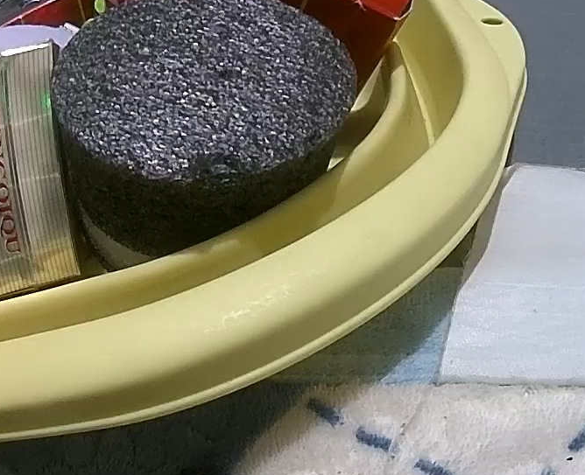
Find the distance between the surface at (386,462) and the camera. In inches, please. -> 4.0 inches
The surface at (176,118) closer than 8 inches to the lens? -> yes
Looking at this photo, what's the depth of the surface at (150,45)? In inches, please. -> 4.9 inches
